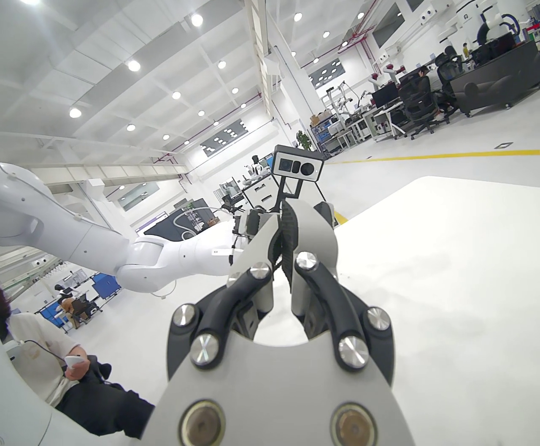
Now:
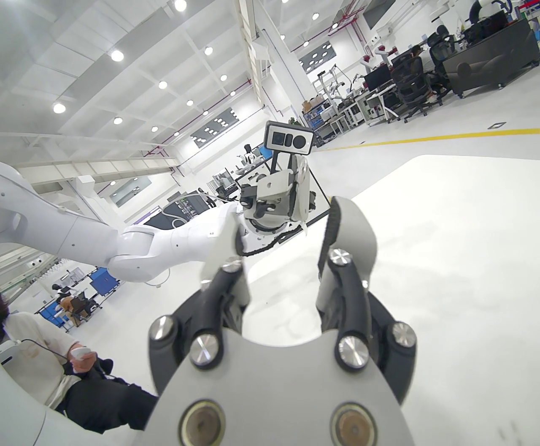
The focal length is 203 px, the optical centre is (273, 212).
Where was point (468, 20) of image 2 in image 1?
[476, 41]
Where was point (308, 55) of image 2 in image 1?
[317, 71]
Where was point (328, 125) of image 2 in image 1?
[335, 139]
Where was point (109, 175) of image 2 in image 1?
[119, 179]
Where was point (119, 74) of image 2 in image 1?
[135, 84]
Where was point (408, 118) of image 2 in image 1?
[415, 135]
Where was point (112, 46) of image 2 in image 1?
[130, 56]
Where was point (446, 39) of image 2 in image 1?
[454, 59]
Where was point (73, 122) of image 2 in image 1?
[87, 126]
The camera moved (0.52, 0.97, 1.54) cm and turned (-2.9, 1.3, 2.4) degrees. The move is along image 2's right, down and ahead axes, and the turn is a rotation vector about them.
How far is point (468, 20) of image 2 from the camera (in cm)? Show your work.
Match in image 1: (476, 41)
Lens distortion: too large to triangulate
Estimated depth ≈ 222.5 cm
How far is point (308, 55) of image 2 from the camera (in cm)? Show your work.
Match in image 1: (317, 71)
Lens distortion: small
Corrected for the turn = (317, 71) rotated by (2.9, -1.3, -2.4) degrees = (307, 54)
Parallax in x = 307 - 308 = -1 px, too small to triangulate
Estimated depth ≈ 538.8 cm
